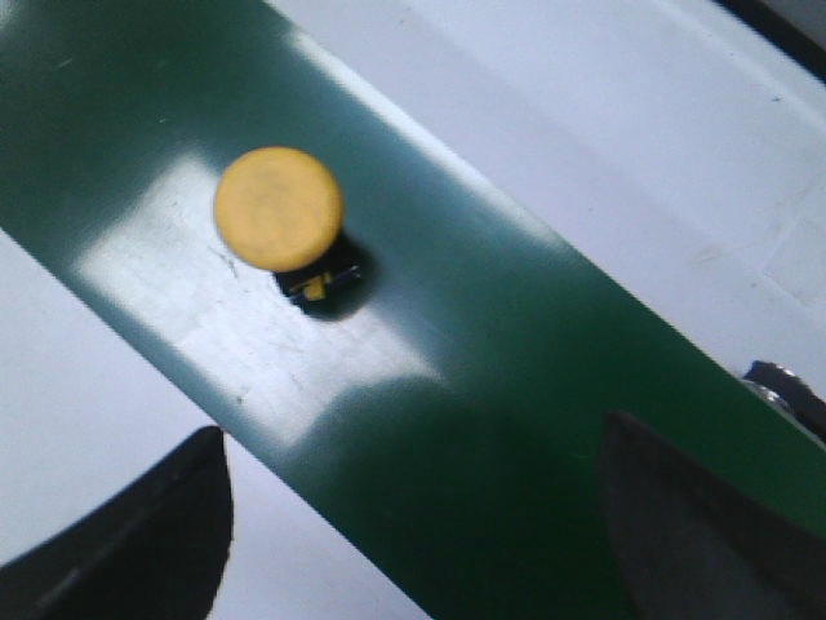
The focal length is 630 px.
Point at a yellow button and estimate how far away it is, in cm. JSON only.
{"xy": [279, 209], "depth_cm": 18.6}
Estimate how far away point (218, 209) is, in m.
0.187
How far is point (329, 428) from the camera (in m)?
0.249
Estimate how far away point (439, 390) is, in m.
0.251
